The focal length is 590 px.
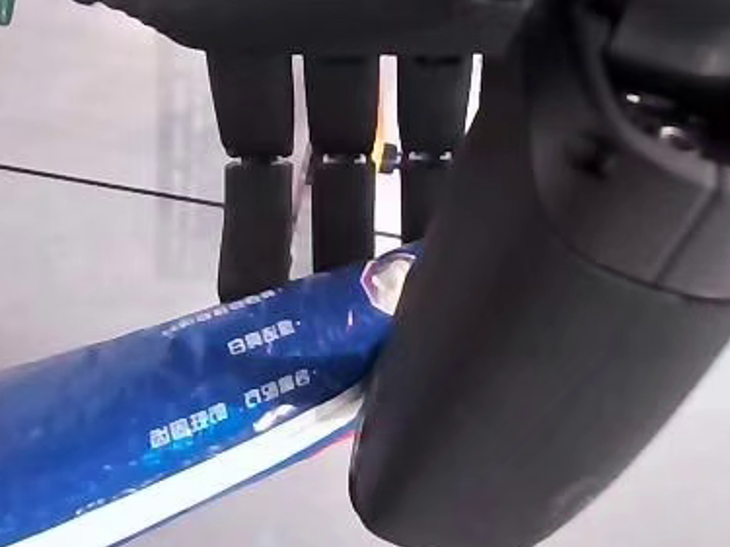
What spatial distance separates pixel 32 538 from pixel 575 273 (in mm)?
66

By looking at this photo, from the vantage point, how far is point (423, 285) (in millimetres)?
68

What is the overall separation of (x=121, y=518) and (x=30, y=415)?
17mm

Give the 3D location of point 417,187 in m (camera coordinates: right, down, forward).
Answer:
(0.013, -0.022, 0.145)

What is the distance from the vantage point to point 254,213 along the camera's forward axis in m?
0.141

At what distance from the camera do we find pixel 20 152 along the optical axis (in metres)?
0.510

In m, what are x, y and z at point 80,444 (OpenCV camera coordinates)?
(-0.034, 0.020, 0.077)

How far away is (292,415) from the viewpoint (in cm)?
8.5

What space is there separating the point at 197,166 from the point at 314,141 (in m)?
0.399

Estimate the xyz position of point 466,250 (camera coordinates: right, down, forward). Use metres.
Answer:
(0.011, -0.003, 0.060)

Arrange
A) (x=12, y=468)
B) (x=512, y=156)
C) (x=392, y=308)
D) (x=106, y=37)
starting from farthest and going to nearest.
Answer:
(x=106, y=37), (x=392, y=308), (x=12, y=468), (x=512, y=156)

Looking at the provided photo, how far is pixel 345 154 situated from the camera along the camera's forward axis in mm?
147

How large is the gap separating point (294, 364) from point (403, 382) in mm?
20

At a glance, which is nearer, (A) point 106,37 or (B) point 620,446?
(B) point 620,446

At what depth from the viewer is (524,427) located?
2.60 inches

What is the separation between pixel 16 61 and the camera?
447 millimetres

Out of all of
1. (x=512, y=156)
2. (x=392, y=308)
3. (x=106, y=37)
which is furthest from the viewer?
(x=106, y=37)

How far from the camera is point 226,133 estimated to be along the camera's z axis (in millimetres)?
146

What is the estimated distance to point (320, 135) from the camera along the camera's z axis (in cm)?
14.9

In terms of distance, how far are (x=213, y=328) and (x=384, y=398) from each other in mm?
29

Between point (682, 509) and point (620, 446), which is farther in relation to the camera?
point (682, 509)

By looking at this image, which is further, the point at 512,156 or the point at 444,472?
the point at 444,472
